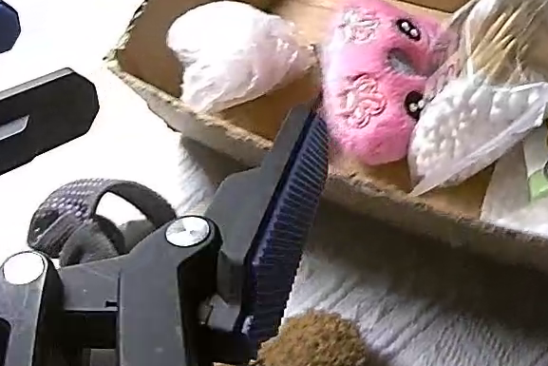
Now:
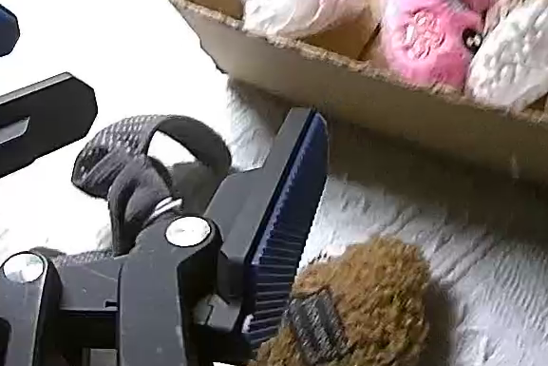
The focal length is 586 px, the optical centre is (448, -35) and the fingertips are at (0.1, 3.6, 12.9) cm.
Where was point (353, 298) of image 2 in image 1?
out of view
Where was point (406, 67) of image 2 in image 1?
[346, 136]
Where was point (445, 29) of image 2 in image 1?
[387, 96]
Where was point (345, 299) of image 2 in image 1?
out of view
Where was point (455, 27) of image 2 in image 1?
[397, 92]
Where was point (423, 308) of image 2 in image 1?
out of view
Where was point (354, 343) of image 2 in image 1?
out of view
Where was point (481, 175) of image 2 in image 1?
[426, 246]
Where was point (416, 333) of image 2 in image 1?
out of view
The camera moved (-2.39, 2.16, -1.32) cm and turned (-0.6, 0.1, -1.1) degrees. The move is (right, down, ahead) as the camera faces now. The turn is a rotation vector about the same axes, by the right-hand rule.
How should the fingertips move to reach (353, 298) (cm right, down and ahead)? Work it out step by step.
In image 1: out of view, so can't triangulate
Estimated depth: about 15.8 cm
Right of the camera: about -2.9 cm
Down from the camera: about 10.3 cm
From the fingertips = (right, down, depth) - fingertips = (-2.9, 10.3, 15.8) - (0.1, 3.6, 12.9) = (-3.0, 6.7, 2.9) cm
Is that point where the fingertips would close? no
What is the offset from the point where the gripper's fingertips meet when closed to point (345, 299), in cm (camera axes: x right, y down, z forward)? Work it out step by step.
In image 1: out of view, so can't triangulate
Estimated depth: about 15.8 cm
Right of the camera: about -3.2 cm
Down from the camera: about 10.3 cm
From the fingertips = (right, down, depth) - fingertips = (-3.2, 10.3, 15.8) - (0.1, 3.6, 12.9) = (-3.3, 6.7, 2.9) cm
Is that point where the fingertips would close? no
